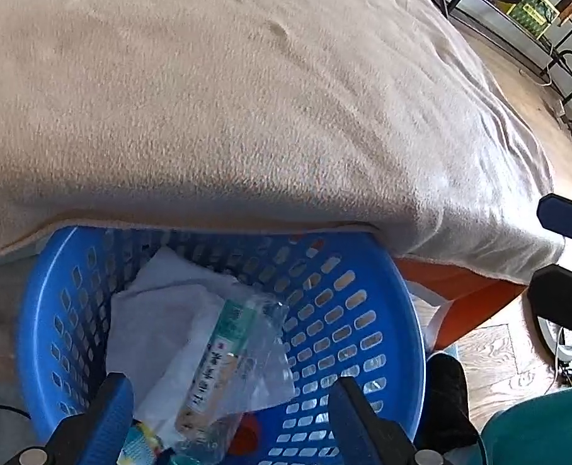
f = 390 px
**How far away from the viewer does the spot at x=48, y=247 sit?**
About 18.4 cm from the camera.

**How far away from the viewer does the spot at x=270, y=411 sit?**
About 37.5 cm from the camera.

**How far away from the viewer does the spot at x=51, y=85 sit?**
About 16.1 cm from the camera.

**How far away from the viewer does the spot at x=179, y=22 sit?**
About 21.8 cm from the camera.

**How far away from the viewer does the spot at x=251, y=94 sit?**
About 21.3 cm from the camera.

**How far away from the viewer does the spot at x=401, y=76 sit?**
About 30.6 cm from the camera.

